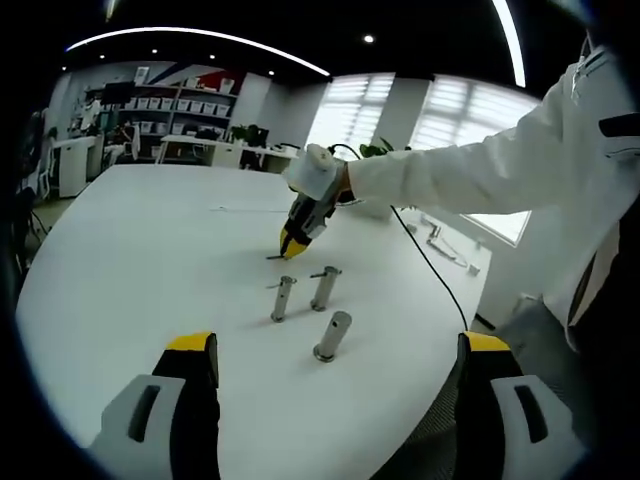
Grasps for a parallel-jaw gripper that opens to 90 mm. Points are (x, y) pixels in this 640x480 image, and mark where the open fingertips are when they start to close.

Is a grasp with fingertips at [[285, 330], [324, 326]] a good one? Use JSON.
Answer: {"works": false, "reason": "misses"}

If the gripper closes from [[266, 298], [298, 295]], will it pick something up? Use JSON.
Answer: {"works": true}

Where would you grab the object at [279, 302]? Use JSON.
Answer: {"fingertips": [[275, 285], [286, 315]]}

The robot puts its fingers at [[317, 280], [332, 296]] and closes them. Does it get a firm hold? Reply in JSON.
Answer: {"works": true}

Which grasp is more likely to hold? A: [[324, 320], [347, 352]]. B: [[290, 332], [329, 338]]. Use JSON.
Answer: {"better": "A", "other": "finger_hits_object"}

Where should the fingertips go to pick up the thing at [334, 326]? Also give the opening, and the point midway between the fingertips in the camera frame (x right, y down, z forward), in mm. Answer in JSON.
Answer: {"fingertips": [[315, 327], [350, 345]], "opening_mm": 42, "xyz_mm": [0, 98, 210]}

